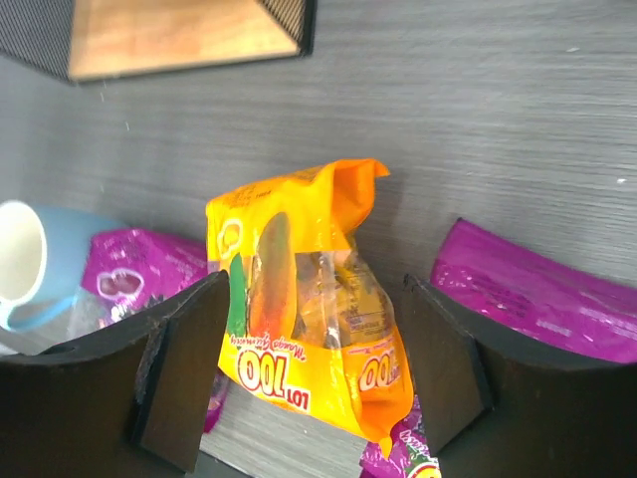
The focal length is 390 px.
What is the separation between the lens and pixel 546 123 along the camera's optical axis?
256mm

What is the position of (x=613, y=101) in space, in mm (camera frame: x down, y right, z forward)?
(-86, 184, 242)

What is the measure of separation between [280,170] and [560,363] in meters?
0.288

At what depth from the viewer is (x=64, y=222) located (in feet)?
1.036

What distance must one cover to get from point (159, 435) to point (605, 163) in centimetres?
28.1

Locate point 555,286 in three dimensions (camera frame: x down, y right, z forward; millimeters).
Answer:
(26, 128, 210)

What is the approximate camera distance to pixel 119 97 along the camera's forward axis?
41.2 centimetres

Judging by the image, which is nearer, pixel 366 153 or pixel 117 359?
pixel 117 359

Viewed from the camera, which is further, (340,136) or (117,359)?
(340,136)

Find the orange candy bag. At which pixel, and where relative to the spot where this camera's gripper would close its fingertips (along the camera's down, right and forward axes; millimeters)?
[309, 309], offset (21, -3, 64)

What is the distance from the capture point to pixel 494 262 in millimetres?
225

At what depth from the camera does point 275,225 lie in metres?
0.227

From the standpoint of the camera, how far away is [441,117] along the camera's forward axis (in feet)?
0.926

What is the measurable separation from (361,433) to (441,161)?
0.188m

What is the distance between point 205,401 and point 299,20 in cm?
29.9

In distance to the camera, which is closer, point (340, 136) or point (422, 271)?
point (422, 271)

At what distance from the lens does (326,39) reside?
32.0cm

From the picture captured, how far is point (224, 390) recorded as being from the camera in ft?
1.090
